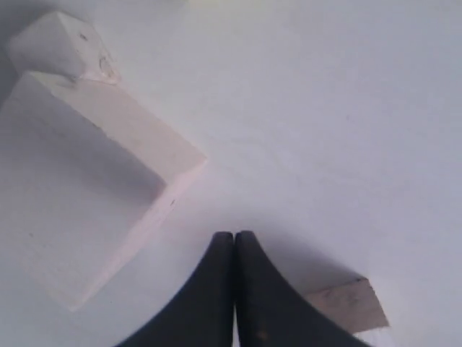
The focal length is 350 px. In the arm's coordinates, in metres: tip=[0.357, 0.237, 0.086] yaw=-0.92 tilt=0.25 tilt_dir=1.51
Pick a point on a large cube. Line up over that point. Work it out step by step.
Large cube: pixel (95, 171)
Where the gripper would land: (261, 182)
Error right in the image ~ -0.063 m
Error up in the image ~ 0.021 m
Image right, in the arm's axes = (cos(yaw), sin(yaw)) = (cos(-0.92), sin(-0.92)) = (0.606, -0.796)
Image up, in the arm's axes = (-sin(yaw), cos(yaw)) = (0.796, 0.606)
Move = error right * image right + error up * image up = -0.063 * (0.606, -0.796) + 0.021 * (0.796, 0.606) = (-0.021, 0.063) m
Target = tip + move = (0.357, 0.237) + (-0.021, 0.063) = (0.336, 0.300) m
Distance to move = sqrt((-0.021)**2 + 0.063**2) = 0.066 m
Already lined up (within 0.02 m)? 0.066 >= 0.02, so no
